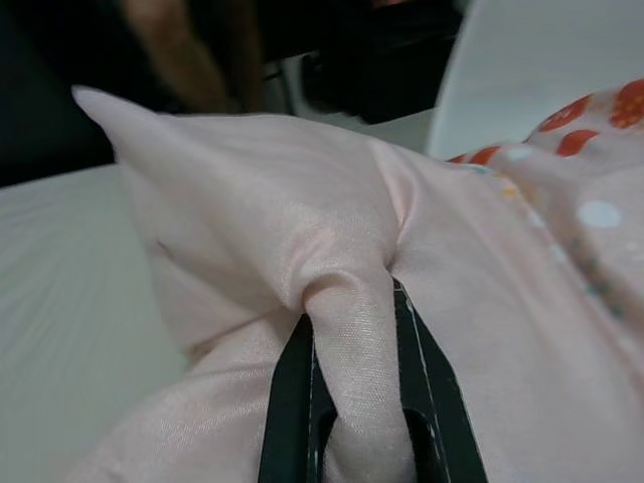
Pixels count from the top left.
What's the z-distance of the point at <311, 456> from the camera (centimetres)? Return JSON.
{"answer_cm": 6.3}

I need to know which of the point at <613, 374> and the point at <313, 198> is farther from the camera. Return JSON.
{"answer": "point at <613, 374>"}

Looking at this photo, what's the depth of the point at <212, 358> (centimetres)? Return JSON.
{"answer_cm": 12.8}

